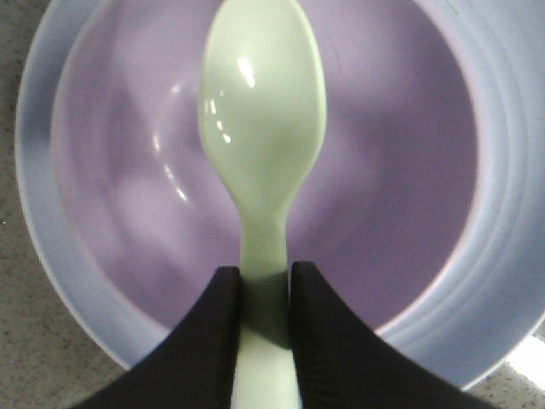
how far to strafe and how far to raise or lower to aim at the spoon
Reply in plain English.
Go 0 cm left and 5 cm up.
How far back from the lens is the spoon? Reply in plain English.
Close to 11 cm.
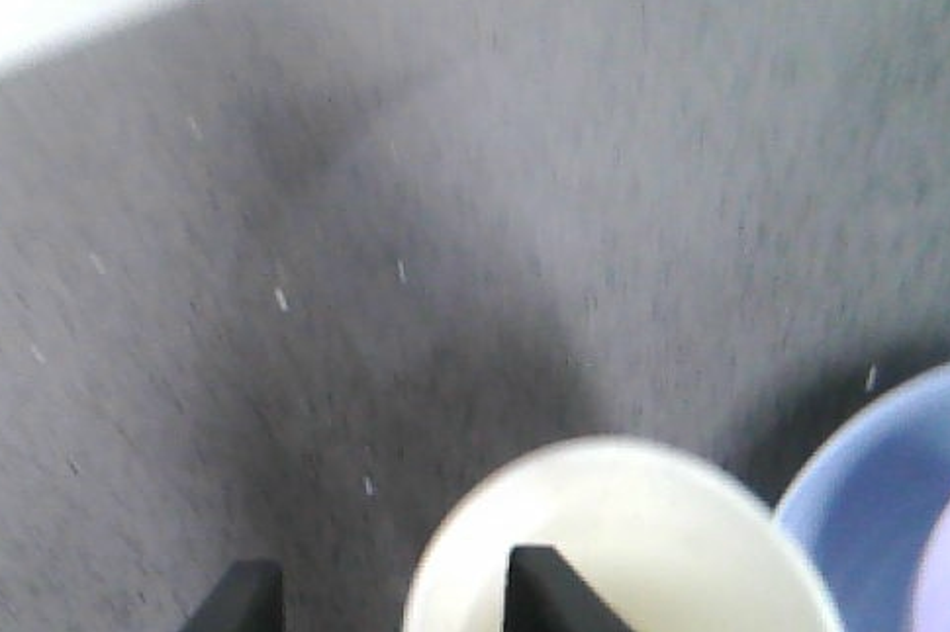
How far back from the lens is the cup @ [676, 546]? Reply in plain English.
Close to 22 cm.
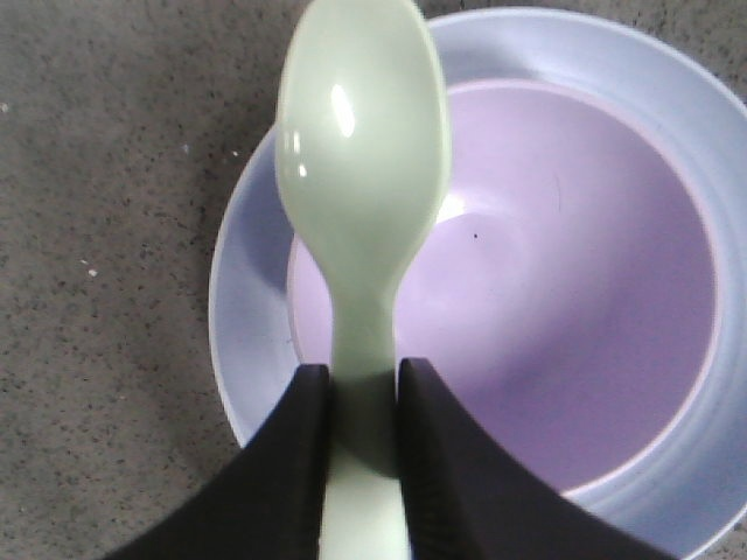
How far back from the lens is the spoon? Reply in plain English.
Close to 11 cm.
